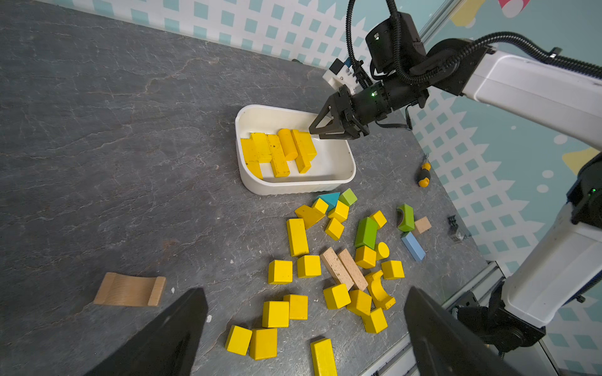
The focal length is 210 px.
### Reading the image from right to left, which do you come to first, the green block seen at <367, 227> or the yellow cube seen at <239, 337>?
the green block

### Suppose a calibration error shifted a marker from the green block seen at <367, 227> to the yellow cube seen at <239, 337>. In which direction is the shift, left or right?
left

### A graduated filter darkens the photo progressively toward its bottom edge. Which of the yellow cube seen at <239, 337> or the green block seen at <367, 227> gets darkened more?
the yellow cube

